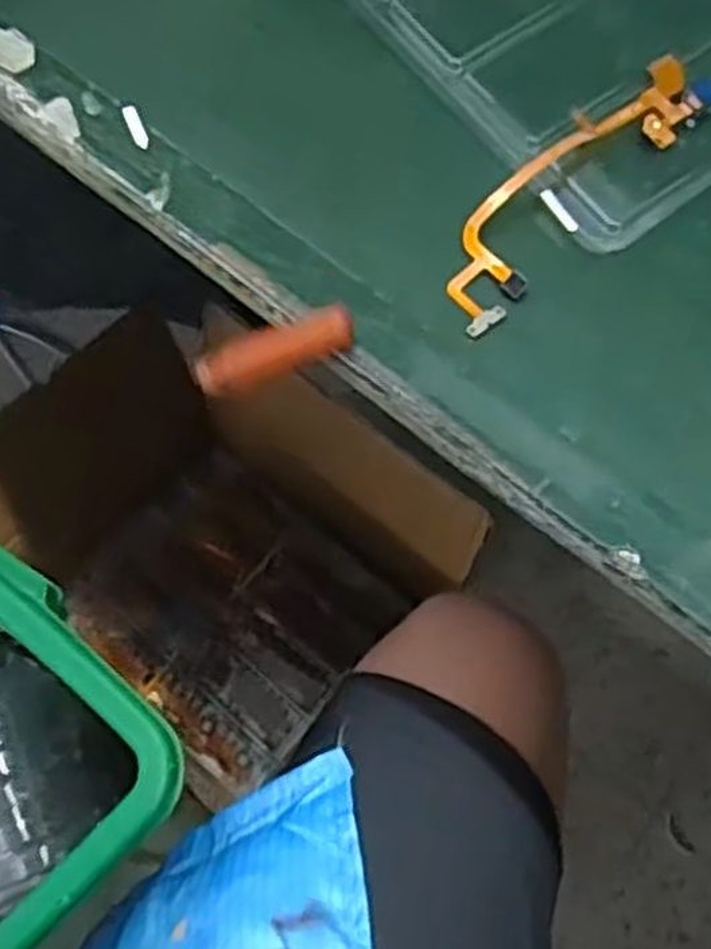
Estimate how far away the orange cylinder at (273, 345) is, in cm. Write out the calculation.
Opposite edges: (197, 384), (351, 317)
Real size ≈ 5.0 cm
Size in the image = √((351 − 197)² + (384 − 317)²) = 168 px
Focal length ≈ 960 px
Distance from the camera = focal length × real size ÷ size in the image = 960 × 5.0 ÷ 168 = 28.6 cm
